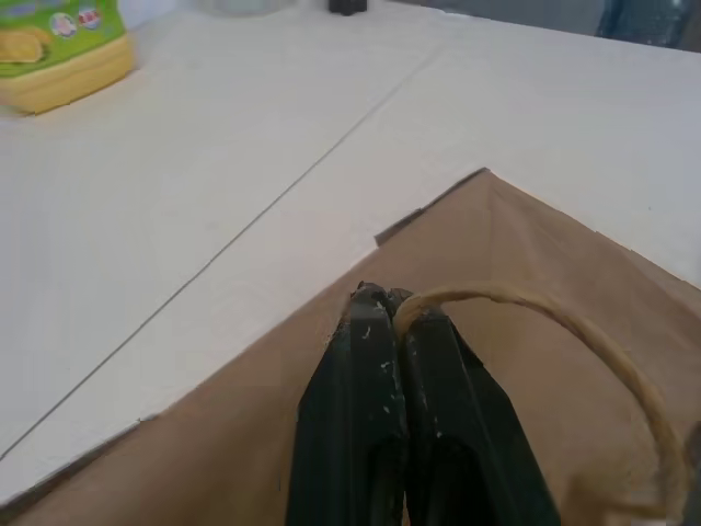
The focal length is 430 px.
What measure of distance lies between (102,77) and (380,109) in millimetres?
302

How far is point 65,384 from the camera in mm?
240

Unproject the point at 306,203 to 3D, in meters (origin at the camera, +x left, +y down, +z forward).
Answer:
(0.032, -0.047, 0.331)

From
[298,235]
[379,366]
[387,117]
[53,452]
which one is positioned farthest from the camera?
[387,117]

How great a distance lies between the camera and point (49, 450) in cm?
21.6

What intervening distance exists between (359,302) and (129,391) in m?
0.207

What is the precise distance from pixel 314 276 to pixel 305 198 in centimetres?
8.0

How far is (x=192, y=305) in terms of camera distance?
273 millimetres

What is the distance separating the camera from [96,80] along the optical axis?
45.7 cm

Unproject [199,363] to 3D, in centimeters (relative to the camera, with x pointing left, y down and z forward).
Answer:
(8.4, 5.6, 24.6)

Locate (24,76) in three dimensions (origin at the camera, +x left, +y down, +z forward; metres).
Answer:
(0.307, -0.179, 0.406)

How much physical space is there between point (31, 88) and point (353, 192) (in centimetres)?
34.1

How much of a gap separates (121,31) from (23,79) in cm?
11.0

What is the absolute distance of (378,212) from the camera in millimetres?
320

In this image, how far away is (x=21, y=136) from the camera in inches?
16.36

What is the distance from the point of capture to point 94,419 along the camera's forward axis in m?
0.226

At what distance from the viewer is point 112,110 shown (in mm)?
443

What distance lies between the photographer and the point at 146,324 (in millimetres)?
264

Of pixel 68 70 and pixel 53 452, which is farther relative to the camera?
pixel 68 70

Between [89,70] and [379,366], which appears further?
[89,70]

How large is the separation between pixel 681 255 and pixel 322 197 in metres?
0.243

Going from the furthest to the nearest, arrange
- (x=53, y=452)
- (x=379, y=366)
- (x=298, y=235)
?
(x=298, y=235), (x=53, y=452), (x=379, y=366)

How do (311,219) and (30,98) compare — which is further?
(30,98)
